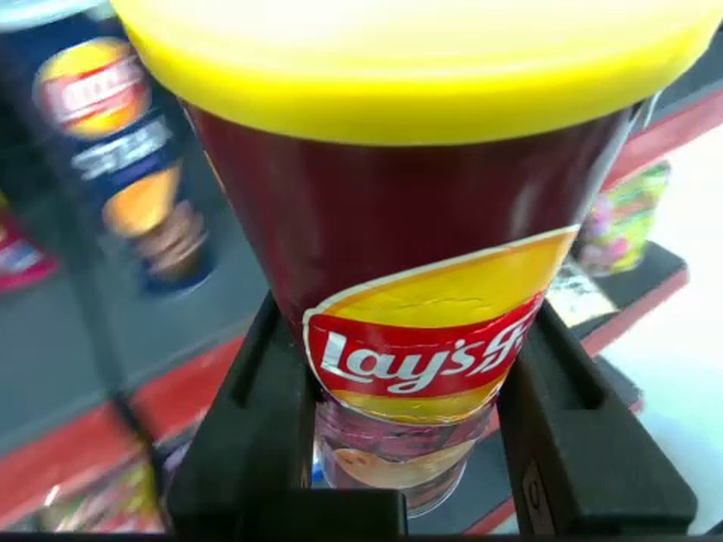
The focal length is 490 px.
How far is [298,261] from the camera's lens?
0.06 metres

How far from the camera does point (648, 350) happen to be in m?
1.29

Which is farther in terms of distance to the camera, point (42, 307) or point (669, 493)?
point (42, 307)

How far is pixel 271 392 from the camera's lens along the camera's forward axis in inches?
3.24

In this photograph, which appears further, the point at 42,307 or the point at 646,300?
the point at 646,300

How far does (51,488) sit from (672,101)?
0.59 metres

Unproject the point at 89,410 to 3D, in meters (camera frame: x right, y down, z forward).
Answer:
(-0.160, 0.082, 0.287)

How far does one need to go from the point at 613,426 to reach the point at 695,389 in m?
1.41

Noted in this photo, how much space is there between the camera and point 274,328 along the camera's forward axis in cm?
9.5

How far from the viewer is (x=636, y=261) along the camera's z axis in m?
0.89

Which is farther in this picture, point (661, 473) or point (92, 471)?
point (92, 471)

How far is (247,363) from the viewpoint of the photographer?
8.7 cm

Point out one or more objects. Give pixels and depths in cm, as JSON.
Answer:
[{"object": "maroon chips can", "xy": [407, 258], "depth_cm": 5.6}]

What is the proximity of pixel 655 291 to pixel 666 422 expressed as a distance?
487 millimetres

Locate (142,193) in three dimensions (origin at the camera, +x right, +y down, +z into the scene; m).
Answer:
(-0.126, -0.045, 0.283)

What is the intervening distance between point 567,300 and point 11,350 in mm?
754

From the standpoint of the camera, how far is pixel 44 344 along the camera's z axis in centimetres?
33.2

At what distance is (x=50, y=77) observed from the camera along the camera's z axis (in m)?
0.23
